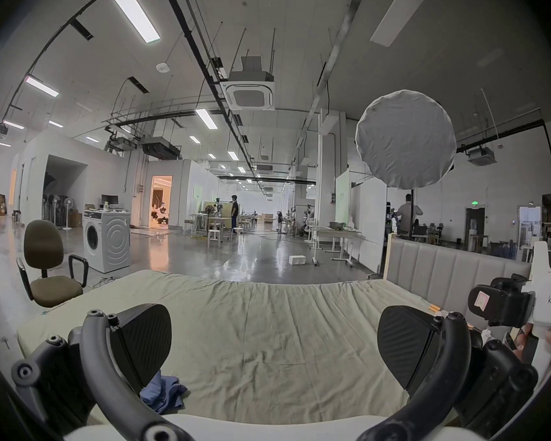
### Based on this photo, what's the distance between the round diffuser located at x=406, y=138 and the spot at pixel x=179, y=69 (metres)? Digits only.
6.30

### Given the round diffuser located at x=406, y=138 and the spot at pixel x=287, y=90, return the one farther from the camera.
spot at pixel x=287, y=90

### does the spot at pixel x=234, y=142 exceed 4 meters in distance from the camera
Yes.

### Report the point-to-point distance between the spot at pixel x=273, y=277 and the spot at pixel x=234, y=142. Give it in metres. Digits only.
6.70

